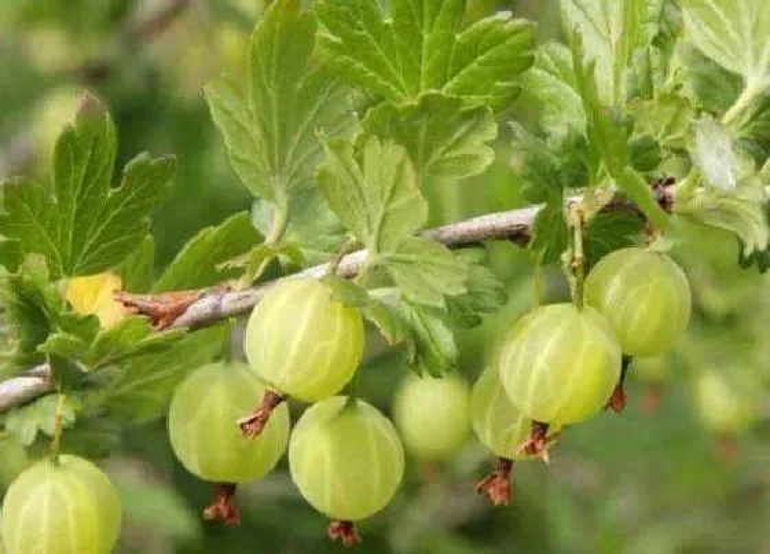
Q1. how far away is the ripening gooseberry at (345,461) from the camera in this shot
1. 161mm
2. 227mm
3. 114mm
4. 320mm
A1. 4.

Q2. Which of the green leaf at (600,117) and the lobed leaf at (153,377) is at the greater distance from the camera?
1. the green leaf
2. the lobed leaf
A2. 2.

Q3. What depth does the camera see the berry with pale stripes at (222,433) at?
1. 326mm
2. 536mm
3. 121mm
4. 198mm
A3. 1.

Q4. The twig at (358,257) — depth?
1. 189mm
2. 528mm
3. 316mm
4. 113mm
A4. 3.

